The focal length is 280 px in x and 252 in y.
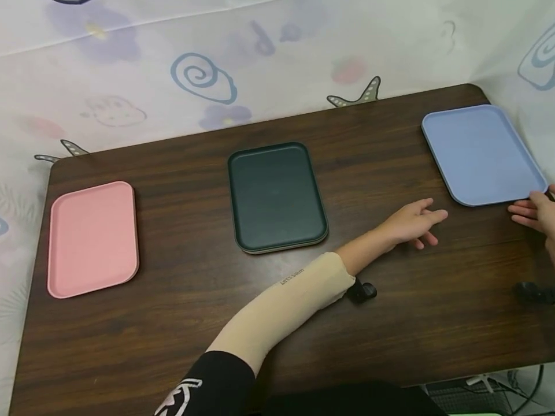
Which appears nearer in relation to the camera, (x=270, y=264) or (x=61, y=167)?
(x=270, y=264)

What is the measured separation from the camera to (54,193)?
24.85 inches

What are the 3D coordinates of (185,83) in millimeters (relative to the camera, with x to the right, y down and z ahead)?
(-168, -254, 517)

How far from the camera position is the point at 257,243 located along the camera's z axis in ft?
1.64

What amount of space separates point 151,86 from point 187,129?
0.14m

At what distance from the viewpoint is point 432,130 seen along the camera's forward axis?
1.885 feet

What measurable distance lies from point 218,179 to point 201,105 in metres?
0.17

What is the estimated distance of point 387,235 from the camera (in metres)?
0.40

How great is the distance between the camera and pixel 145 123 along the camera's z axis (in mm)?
608

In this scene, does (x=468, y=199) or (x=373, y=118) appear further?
(x=373, y=118)

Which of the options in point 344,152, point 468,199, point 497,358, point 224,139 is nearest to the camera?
point 497,358

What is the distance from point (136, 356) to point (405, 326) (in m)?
0.45

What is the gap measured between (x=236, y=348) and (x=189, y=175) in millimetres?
415

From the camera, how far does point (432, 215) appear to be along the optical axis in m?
0.42

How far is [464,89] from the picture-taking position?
0.64 meters

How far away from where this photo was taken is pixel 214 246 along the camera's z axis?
1.779 feet

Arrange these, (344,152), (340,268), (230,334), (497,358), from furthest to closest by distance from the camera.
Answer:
1. (344,152)
2. (497,358)
3. (340,268)
4. (230,334)

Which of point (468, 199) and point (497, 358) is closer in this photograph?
point (497, 358)

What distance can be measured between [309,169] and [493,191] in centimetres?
34.4

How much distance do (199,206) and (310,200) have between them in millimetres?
232

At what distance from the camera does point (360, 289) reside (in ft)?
1.36

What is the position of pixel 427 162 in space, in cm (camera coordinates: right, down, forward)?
(30.9, -10.3, 56.7)

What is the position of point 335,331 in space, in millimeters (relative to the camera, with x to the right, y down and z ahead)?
(97, 226, 458)
